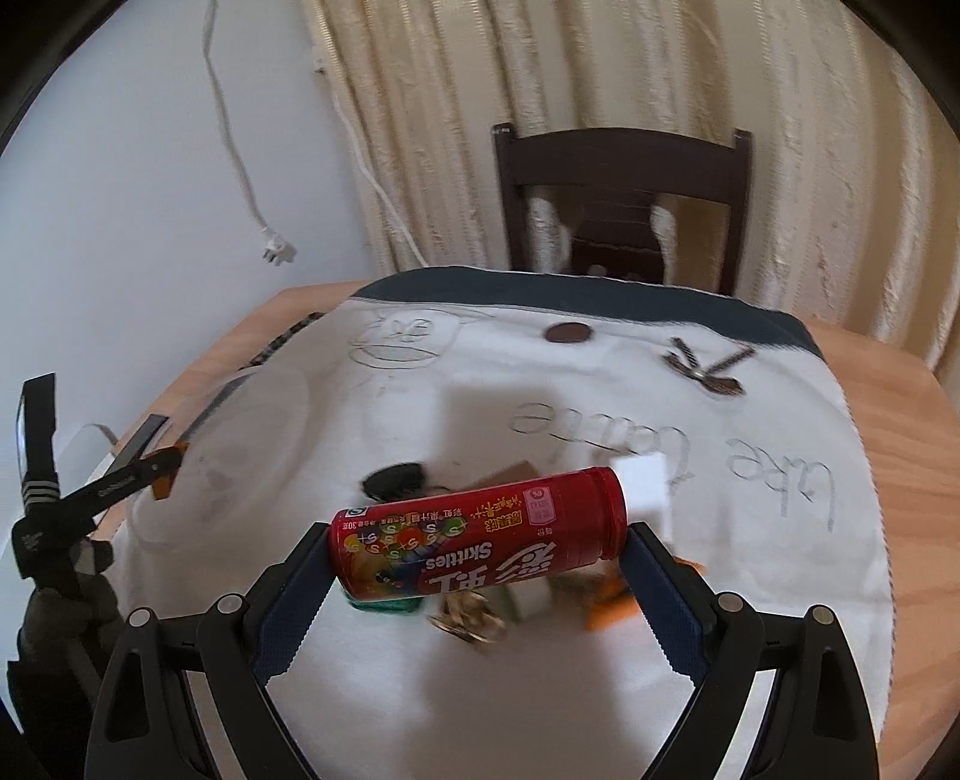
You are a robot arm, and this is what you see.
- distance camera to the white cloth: 29.8 cm
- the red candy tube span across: 2.9 cm
